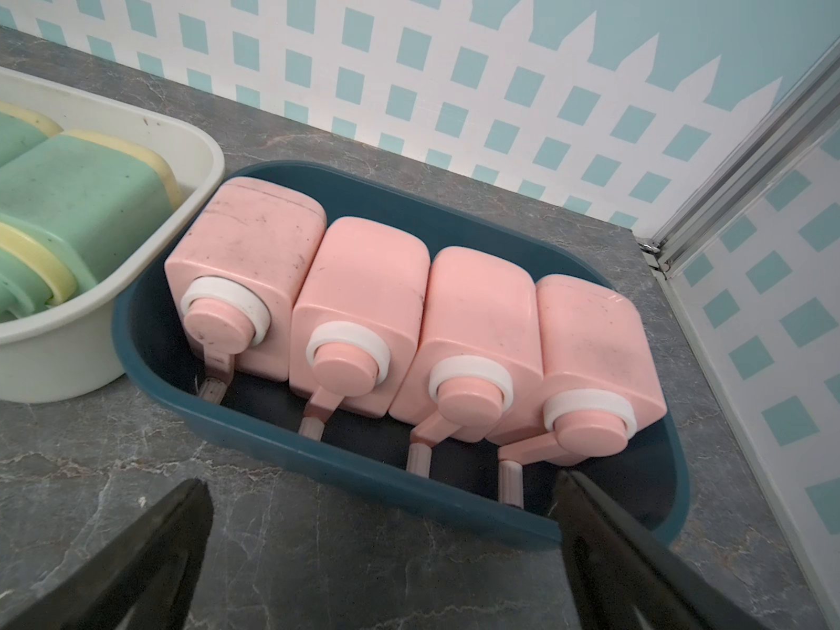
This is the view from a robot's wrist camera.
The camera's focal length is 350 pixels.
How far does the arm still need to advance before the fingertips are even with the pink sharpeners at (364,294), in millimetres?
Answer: 76 mm
